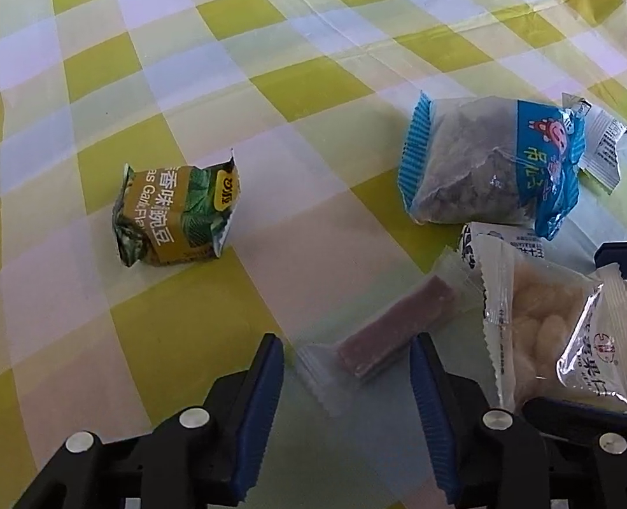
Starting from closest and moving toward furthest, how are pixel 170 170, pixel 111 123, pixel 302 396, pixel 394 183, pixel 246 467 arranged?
pixel 246 467 < pixel 302 396 < pixel 170 170 < pixel 394 183 < pixel 111 123

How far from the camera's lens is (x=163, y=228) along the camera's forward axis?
0.448ft

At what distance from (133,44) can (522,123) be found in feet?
0.86

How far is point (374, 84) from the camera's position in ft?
0.71

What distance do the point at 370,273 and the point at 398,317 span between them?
0.02 metres

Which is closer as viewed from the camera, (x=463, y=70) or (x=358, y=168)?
(x=358, y=168)

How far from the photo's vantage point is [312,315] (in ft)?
0.46

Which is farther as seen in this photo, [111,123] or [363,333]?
[111,123]

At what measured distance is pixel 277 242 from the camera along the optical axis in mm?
157

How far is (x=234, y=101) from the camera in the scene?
0.689 feet

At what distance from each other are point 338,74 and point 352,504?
224mm

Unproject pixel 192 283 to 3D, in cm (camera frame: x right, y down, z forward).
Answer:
(-4.7, 1.1, 14.7)

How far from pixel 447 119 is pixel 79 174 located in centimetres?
18.8

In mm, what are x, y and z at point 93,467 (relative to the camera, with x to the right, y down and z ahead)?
(-46, 43, 62)

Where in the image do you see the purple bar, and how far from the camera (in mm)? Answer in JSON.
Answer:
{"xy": [395, 332], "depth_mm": 130}

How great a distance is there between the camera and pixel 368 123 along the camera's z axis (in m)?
0.20

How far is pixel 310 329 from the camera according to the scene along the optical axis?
0.14 meters

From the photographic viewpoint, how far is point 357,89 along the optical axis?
8.46 inches
